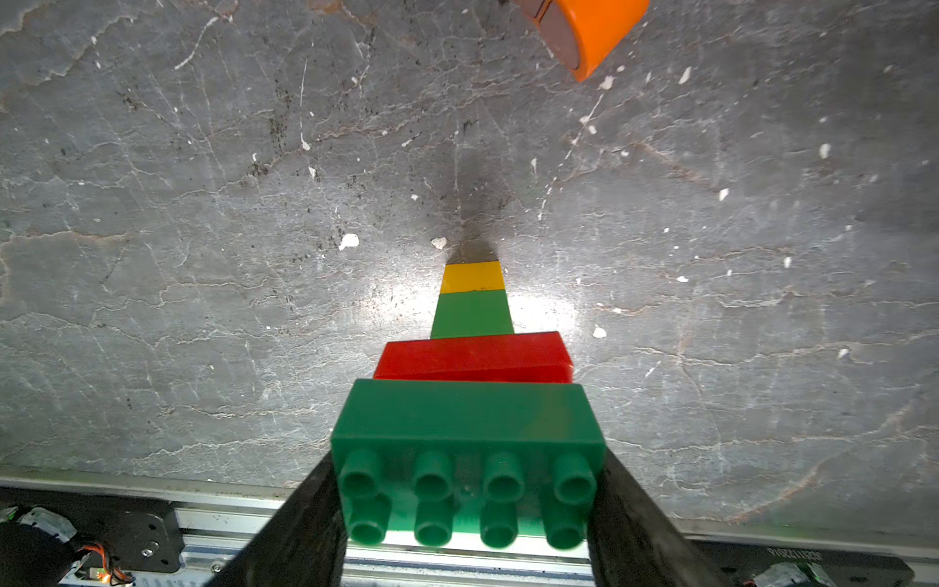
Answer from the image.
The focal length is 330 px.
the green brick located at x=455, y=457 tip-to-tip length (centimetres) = 6.2
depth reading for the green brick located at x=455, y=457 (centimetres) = 7.5
